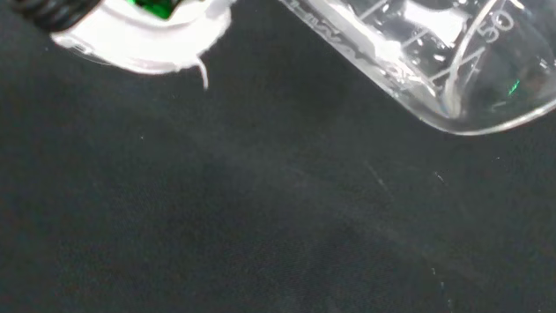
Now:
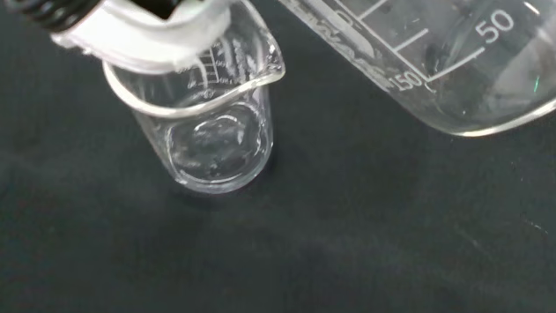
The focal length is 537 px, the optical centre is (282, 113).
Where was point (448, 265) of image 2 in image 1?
[352, 200]
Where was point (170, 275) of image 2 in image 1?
[25, 153]
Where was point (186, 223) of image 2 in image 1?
[57, 92]
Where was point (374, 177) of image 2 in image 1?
[295, 91]
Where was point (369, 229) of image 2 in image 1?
[280, 146]
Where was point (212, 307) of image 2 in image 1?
[77, 202]
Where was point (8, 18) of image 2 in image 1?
out of view
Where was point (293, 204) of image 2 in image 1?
[200, 99]
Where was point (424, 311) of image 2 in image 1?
[319, 243]
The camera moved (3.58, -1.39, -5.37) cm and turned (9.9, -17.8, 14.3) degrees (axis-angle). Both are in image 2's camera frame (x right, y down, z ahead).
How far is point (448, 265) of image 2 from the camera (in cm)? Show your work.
Same point in image 1: (352, 200)
Lens distortion: small
Corrected for the turn = (352, 200) rotated by (-9.9, 17.8, -14.3) degrees = (577, 267)
Shift in x = 577 - 448 = 129 px
Pixels from centre = 577 - 282 = 295 px
Depth = (focal length · move right - pixels from centre · move ahead) / shift = (537 · 3.58 - 295 · (-5.37)) / 129 = (1922.46 - (-1584.15)) / 129 = 3506.61 / 129 = 27.2 cm
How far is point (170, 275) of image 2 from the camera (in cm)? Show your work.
Same point in image 1: (25, 153)
Lens distortion: small
Corrected for the turn = (25, 153) rotated by (-9.9, 17.8, -14.3) degrees = (230, 280)
Shift in x = 230 - 170 = 60 px
Pixels from centre = 230 - 282 = -52 px
Depth = (focal length · move right - pixels from centre · move ahead) / shift = (537 · 3.58 - (-52) · (-5.37)) / 60 = (1922.46 - 279.24) / 60 = 1643.22 / 60 = 27.4 cm
